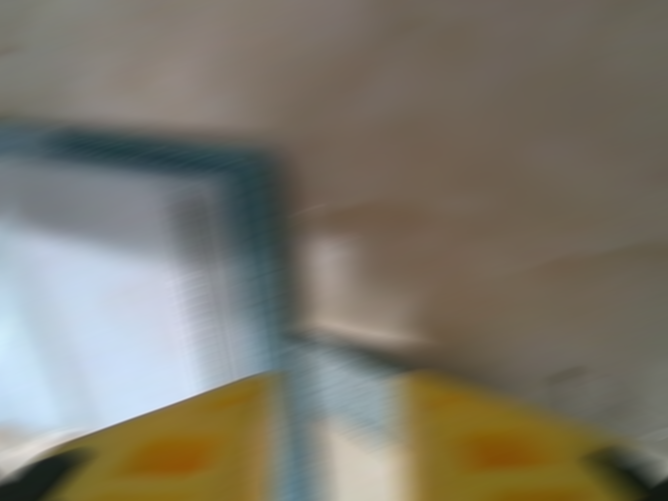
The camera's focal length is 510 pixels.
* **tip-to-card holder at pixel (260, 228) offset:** left: 1.5 centimeters; up: 2.7 centimeters; forward: 1.6 centimeters
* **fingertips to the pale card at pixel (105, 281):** 6.0 centimeters
